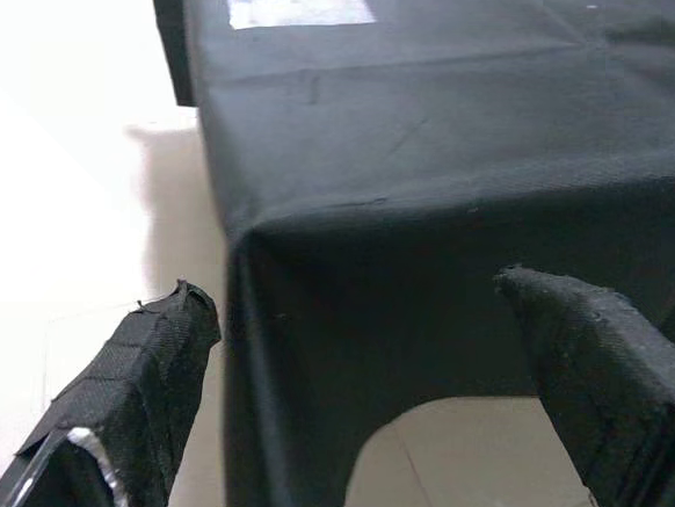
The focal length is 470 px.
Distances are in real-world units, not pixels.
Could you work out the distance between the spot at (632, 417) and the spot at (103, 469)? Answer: roughly 71 mm
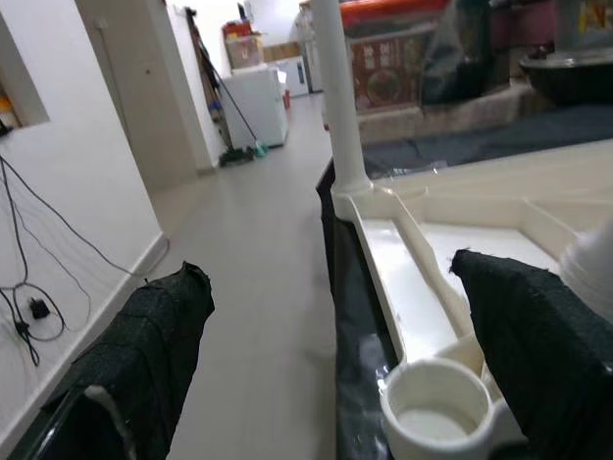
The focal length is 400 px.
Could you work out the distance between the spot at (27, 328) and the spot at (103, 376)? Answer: roughly 1460 mm
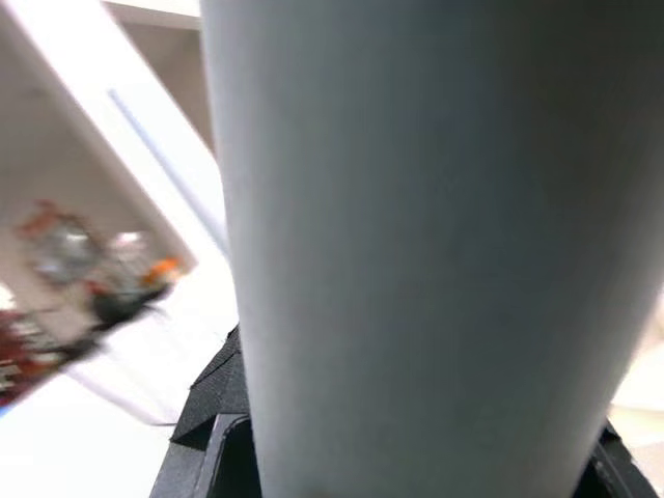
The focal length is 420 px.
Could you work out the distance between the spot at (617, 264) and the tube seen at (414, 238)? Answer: roughly 23 mm
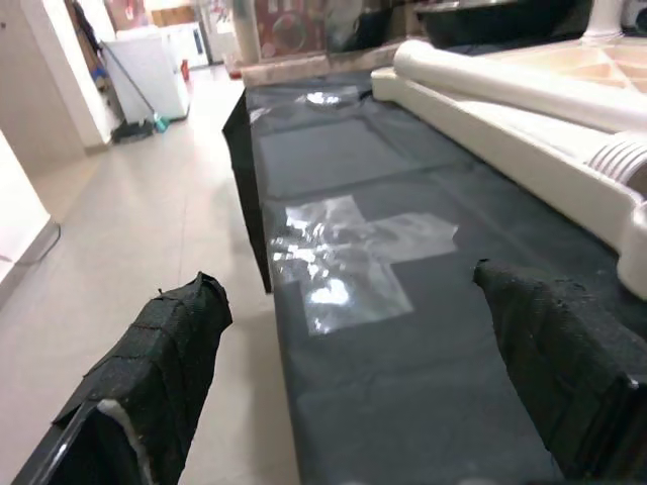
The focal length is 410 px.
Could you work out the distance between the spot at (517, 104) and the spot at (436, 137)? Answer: roughly 93 mm
